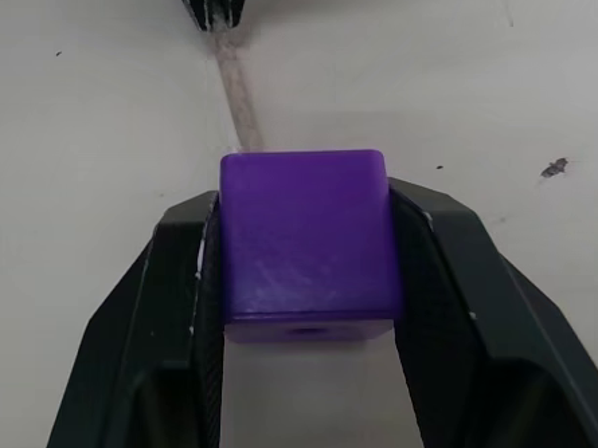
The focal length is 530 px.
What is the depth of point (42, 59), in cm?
13.7
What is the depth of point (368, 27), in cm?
13.8
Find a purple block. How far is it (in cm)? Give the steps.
Pixel: (307, 236)
Endpoints: (222, 239), (393, 234)
Size in pixels = √((393 − 222)² + (239 − 234)²) = 171 px
Real size ≈ 2.7 cm
Distance = focal length × real size ÷ size in pixels = 530 × 2.7 ÷ 171 = 8.4 cm
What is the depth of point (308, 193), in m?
0.086
